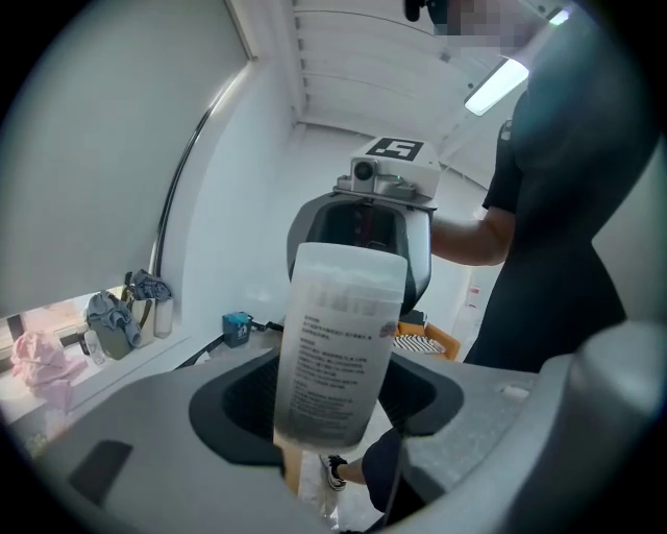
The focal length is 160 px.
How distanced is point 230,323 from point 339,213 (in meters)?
1.589

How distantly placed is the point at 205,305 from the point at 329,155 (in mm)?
2086

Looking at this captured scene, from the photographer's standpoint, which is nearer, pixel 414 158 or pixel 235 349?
pixel 414 158

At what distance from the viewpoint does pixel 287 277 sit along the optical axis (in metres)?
1.842

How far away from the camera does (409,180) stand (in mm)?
130

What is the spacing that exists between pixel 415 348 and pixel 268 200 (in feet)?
7.444

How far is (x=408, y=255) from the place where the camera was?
0.085 m

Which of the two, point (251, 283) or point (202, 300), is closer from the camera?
point (202, 300)

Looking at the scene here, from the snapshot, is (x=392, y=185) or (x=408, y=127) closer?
(x=392, y=185)

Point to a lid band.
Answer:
(350, 266)

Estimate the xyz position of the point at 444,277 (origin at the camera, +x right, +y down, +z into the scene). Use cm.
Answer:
(151.7, 16.0, 185.0)

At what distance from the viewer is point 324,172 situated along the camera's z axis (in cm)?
176.4

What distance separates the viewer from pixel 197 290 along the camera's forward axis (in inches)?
35.80

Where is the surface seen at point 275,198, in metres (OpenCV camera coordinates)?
(-0.680, -0.819, 1.765)

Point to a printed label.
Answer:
(336, 355)

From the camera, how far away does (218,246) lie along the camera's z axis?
3.485ft

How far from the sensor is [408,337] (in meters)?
1.525

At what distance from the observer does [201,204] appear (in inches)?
31.21

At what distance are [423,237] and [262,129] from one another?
1.748 meters
